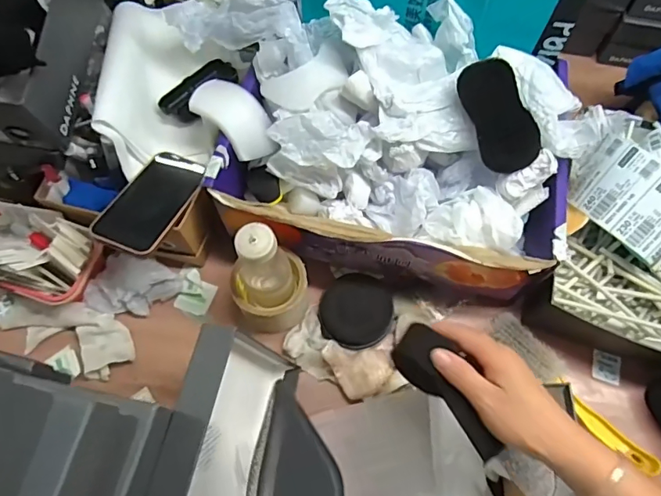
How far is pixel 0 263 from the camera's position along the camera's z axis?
22.56 inches

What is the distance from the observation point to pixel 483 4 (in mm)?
537

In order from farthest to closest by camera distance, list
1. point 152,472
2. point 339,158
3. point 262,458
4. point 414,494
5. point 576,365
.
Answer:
1. point 576,365
2. point 339,158
3. point 414,494
4. point 152,472
5. point 262,458

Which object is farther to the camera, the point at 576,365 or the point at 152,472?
the point at 576,365

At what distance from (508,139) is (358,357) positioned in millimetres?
305

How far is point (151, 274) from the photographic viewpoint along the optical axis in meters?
0.636

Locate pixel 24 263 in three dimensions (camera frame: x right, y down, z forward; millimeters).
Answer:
(-354, 17, 586)

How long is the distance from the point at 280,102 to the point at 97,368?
1.273ft

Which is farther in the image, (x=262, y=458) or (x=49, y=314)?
(x=49, y=314)

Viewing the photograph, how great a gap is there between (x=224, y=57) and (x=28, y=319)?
420 mm

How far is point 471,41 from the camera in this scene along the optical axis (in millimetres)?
572

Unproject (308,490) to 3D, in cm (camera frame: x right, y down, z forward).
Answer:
(-1.6, 18.7, 38.9)

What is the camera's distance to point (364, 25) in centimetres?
55.6

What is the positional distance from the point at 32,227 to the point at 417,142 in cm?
47.5

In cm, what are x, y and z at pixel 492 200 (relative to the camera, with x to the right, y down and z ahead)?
(18.0, -5.3, 53.2)

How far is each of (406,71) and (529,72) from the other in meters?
0.141

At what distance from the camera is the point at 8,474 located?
30.3 centimetres

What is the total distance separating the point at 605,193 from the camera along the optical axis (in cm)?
58.2

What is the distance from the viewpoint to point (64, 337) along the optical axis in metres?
0.645

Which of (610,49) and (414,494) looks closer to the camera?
(414,494)

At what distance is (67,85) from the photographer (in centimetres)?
54.4

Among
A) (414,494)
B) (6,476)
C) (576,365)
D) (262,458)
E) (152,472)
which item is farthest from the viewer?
(576,365)

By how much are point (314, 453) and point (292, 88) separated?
40.2 centimetres
